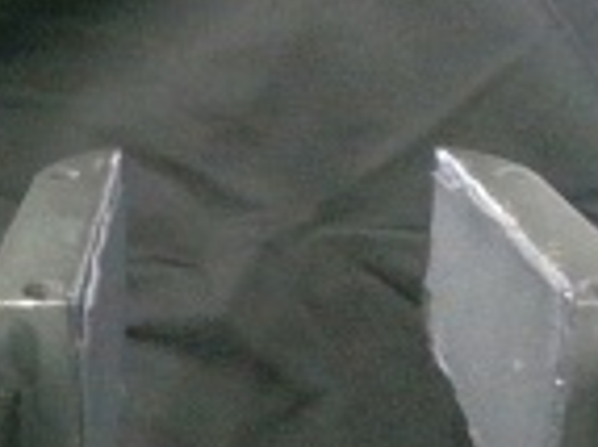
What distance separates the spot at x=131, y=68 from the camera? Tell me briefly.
Estimated at 7.4 inches.
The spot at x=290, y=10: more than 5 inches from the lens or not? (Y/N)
Y.
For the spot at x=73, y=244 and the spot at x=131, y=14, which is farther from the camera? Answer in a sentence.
It's the spot at x=131, y=14.
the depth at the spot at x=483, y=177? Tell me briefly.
Estimated at 3.9 inches.
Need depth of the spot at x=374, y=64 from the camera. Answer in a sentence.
The camera is 7.2 inches from the spot at x=374, y=64.
